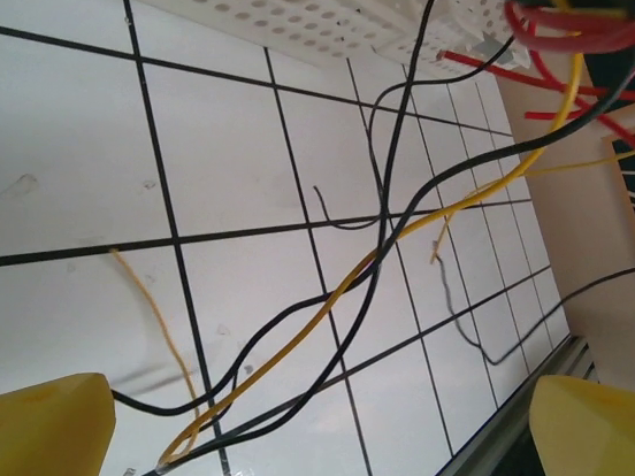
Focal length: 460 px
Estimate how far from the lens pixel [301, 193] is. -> I'd estimate 0.308 meters.
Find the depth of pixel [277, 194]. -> Somewhere near 0.290 meters.
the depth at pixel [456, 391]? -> 0.389 meters.
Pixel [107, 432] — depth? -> Pixel [107, 432] sits about 0.094 meters away.
